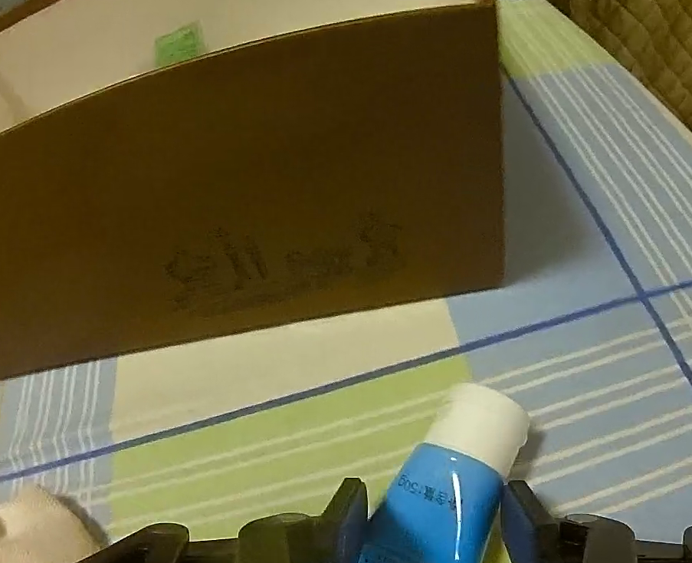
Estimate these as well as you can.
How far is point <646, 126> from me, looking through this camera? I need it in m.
0.271
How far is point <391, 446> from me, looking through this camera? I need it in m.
0.189
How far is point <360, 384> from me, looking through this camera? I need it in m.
0.208
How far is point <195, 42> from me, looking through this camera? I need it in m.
0.319
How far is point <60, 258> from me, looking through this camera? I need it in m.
0.198
